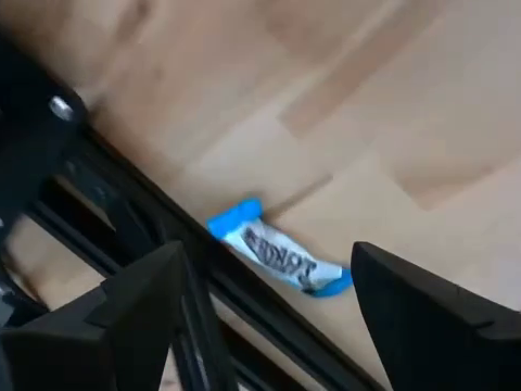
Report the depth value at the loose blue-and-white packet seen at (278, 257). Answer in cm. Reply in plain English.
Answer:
Its depth is about 20.3 cm.
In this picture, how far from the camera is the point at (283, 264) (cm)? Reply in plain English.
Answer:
Its depth is about 20.4 cm.
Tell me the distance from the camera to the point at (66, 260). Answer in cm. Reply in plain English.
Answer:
That's 25.7 cm.
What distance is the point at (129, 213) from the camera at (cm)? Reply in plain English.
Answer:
19.7 cm or so.
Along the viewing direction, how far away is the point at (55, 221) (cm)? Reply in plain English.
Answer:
Roughly 21.6 cm from the viewpoint.
